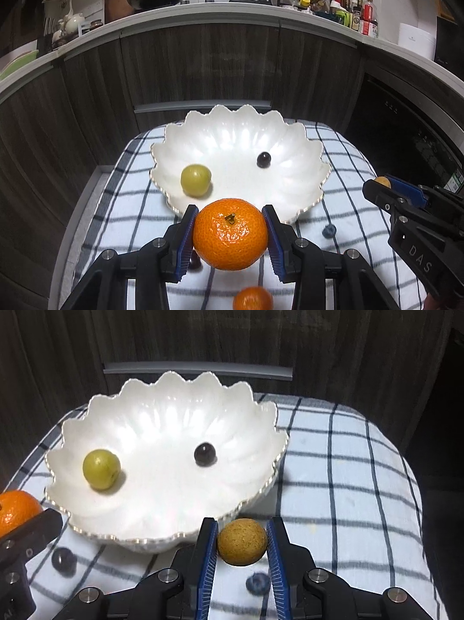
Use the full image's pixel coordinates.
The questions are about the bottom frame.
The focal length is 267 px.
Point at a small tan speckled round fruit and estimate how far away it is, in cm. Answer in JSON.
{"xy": [241, 541], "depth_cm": 10.3}
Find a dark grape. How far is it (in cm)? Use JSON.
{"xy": [63, 561], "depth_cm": 21.0}
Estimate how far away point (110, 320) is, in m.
0.63
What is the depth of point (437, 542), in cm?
51.1
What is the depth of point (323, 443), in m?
0.37
